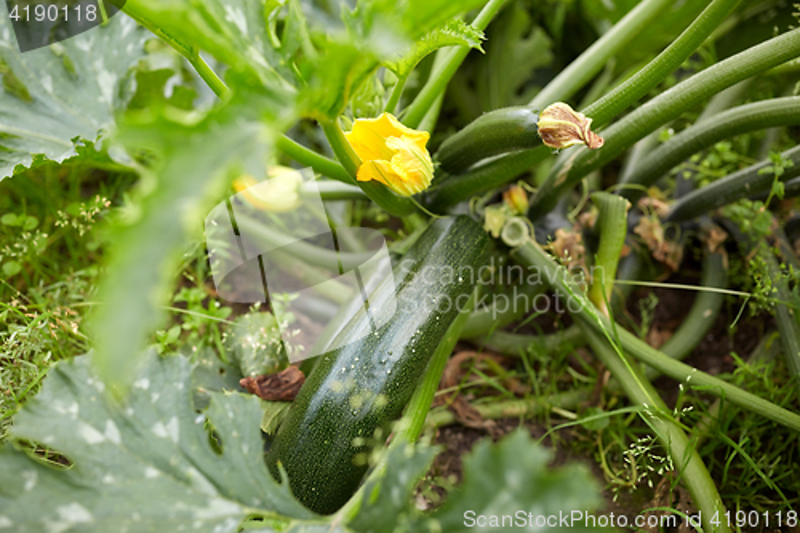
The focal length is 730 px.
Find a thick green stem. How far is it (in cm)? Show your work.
Location: (516, 407)
Edges: (426, 421), (591, 394)
Size in pixels = √((591 - 426)² + (421 - 394)²) = 167 px
Real size ≈ 13.0 cm
Depth = focal length · real size / size in pixels = 730 · 13.0 / 167 = 56.8 cm
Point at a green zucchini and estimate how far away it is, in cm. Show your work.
Location: (376, 367)
Edges: (293, 492), (469, 220)
Size in pixels = √((469 - 293)² + (492 - 220)²) = 324 px
Real size ≈ 20.5 cm
Depth = focal length · real size / size in pixels = 730 · 20.5 / 324 = 46.2 cm
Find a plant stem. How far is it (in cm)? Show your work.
Location: (416, 404)
Edges: (346, 522), (479, 285)
Size in pixels = √((479 - 346)² + (522 - 285)²) = 272 px
Real size ≈ 17.5 cm
Depth = focal length · real size / size in pixels = 730 · 17.5 / 272 = 47.0 cm
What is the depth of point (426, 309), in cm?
47.4
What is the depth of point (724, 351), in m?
0.602
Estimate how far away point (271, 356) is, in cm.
52.5
